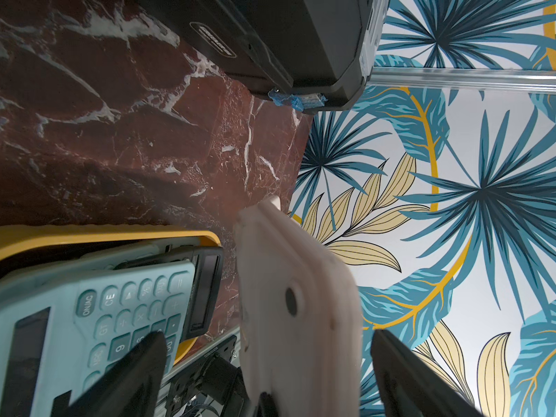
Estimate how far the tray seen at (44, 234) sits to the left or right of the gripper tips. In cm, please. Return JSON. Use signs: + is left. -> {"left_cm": 14}
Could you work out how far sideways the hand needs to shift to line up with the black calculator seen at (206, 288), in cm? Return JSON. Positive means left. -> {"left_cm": 8}
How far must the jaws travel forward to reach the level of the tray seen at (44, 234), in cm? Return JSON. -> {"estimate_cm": 6}
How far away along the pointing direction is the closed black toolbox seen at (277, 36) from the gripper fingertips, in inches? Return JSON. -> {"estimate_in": 7}
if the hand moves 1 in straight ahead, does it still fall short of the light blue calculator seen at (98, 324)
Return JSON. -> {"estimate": true}
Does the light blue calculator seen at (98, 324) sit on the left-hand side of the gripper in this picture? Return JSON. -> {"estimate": true}
